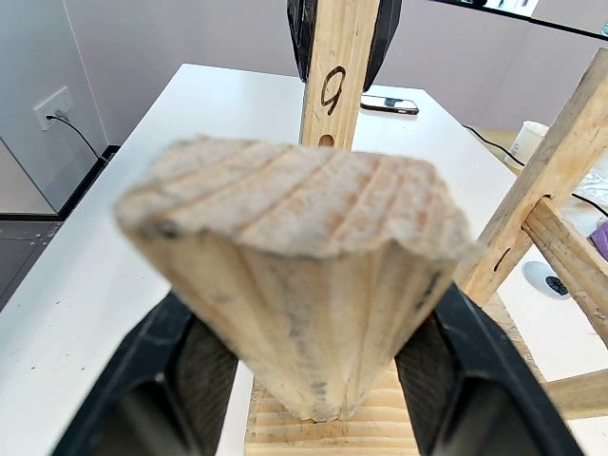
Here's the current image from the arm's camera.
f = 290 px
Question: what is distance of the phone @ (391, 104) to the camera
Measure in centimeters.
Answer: It's 69 centimetres away.

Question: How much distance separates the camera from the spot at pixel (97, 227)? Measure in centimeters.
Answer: Maybe 32 centimetres.

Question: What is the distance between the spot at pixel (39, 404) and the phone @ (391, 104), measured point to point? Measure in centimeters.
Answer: Estimated: 77 centimetres.

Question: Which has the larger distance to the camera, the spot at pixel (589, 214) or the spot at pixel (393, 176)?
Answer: Farther: the spot at pixel (589, 214)

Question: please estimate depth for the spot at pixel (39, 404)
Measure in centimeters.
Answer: 19 centimetres.

